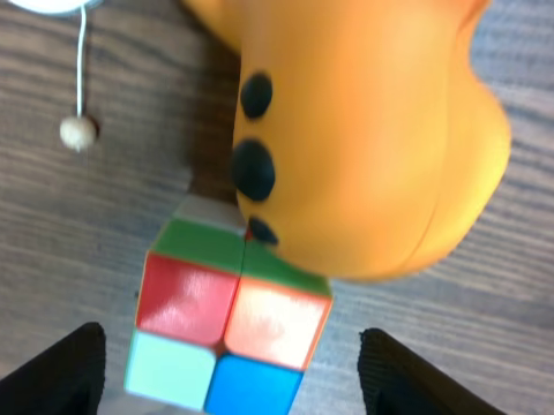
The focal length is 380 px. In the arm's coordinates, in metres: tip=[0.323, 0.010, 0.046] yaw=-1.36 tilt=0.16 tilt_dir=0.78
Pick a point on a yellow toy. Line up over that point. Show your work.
Yellow toy: at (374, 136)
Spot straight below the gripper: (232, 339)
Offset right in the image ~ 0.026 m
Offset up in the image ~ 0.054 m
Image right, in the arm's axes = (cos(yaw), sin(yaw)) = (cos(-1.36), sin(-1.36)) = (0.209, -0.978)
Image up, in the arm's axes = (-sin(yaw), cos(yaw)) = (0.978, 0.209)
Move = offset right * image right + offset up * image up = 0.026 * (0.209, -0.978) + 0.054 * (0.978, 0.209) = (0.058, -0.014) m
New position = tip + move = (0.323, 0.010) + (0.058, -0.014) = (0.381, -0.004) m
Distance to move = sqrt(0.058**2 + (-0.014)**2) = 0.060 m
Already lined up (within 0.02 m)? 0.060 >= 0.02, so no
